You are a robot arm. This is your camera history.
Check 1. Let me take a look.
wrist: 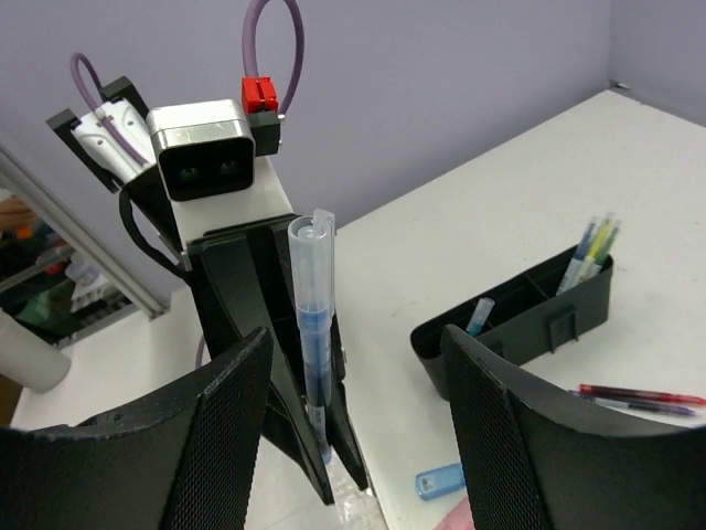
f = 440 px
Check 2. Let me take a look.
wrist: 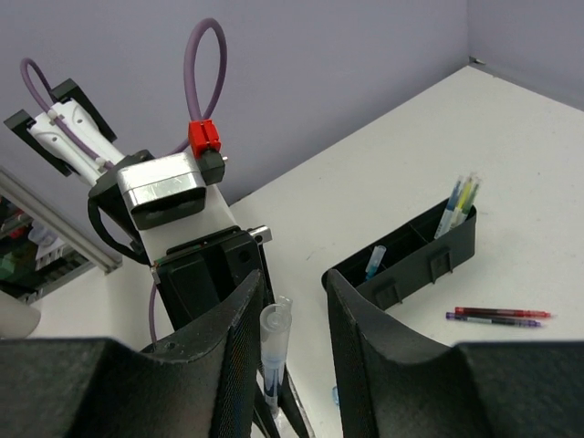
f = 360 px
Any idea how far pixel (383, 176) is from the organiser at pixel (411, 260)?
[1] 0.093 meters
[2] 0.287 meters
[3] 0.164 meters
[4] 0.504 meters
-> [2]
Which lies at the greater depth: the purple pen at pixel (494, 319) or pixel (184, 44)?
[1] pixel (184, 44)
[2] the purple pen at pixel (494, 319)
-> [1]
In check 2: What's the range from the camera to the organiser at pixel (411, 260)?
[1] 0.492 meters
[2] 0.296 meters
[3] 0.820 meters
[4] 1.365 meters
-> [1]
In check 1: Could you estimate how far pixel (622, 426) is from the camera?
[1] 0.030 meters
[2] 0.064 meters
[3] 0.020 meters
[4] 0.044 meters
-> [2]
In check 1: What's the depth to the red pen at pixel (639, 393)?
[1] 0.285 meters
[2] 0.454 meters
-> [2]
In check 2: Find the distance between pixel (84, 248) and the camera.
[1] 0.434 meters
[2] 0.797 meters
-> [2]
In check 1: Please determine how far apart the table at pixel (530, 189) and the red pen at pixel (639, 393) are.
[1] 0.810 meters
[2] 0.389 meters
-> [2]
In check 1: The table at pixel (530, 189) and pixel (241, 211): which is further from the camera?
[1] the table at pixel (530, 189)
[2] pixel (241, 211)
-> [1]
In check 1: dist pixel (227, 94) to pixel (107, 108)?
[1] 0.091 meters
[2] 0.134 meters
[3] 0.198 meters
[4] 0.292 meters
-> [4]
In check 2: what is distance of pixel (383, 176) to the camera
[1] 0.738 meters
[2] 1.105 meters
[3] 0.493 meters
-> [1]
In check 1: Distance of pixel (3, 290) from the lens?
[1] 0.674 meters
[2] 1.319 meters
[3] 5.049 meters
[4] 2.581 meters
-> [2]
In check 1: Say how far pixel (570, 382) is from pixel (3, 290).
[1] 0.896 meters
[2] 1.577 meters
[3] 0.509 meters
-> [2]
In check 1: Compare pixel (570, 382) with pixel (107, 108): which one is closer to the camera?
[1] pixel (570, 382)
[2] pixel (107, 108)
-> [2]
